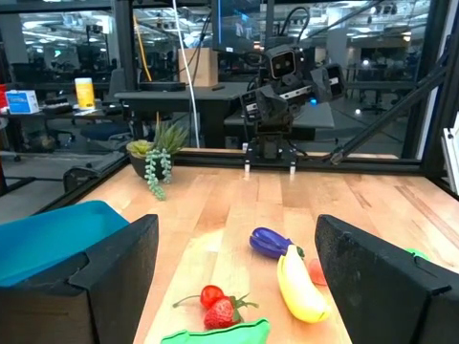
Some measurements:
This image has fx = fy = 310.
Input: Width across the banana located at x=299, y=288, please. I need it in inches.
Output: ~1.3 inches
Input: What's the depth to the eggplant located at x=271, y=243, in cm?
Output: ~39.9 centimeters
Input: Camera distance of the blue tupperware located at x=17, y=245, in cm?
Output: ~38.1 centimeters
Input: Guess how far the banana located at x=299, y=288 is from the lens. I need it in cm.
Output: ~30.6 centimeters
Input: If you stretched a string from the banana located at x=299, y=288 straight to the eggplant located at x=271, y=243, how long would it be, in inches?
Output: ~3.8 inches
